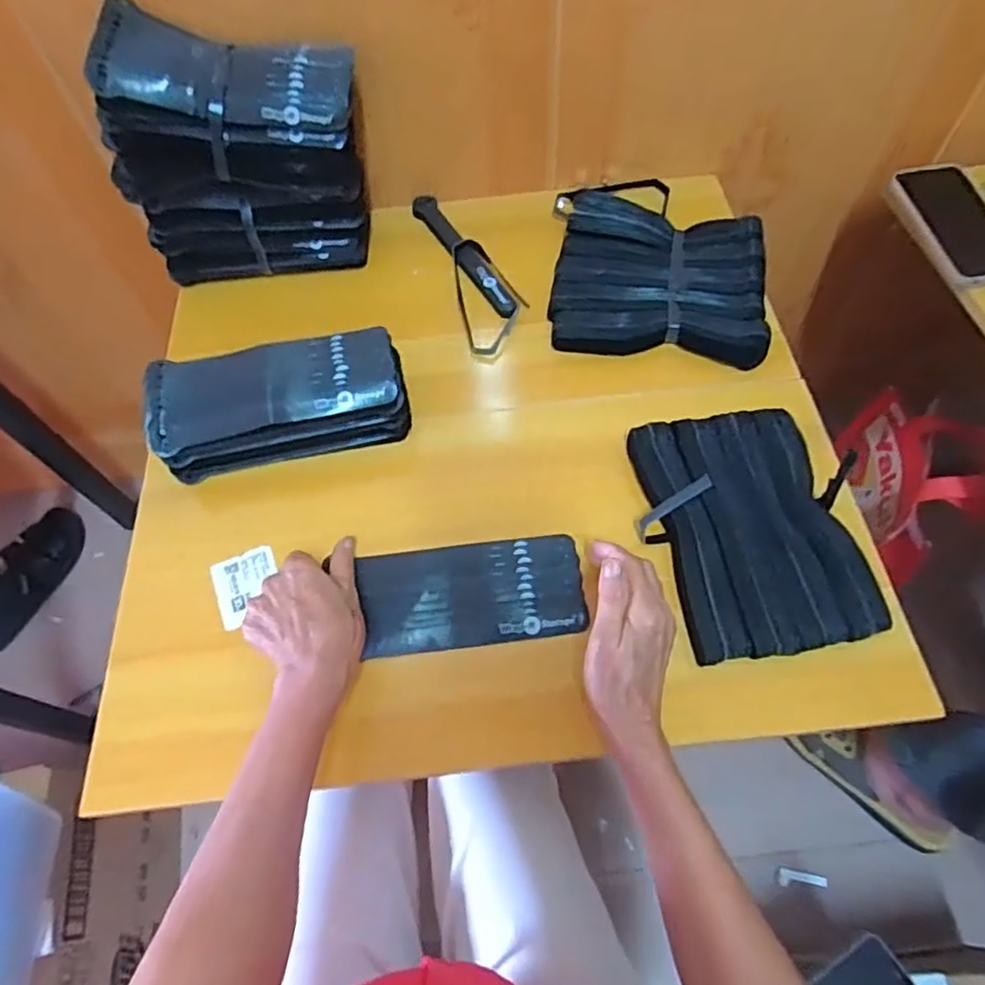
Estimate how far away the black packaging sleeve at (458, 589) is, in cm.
50.1
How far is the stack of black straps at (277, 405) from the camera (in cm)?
55.2
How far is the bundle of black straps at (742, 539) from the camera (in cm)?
50.5
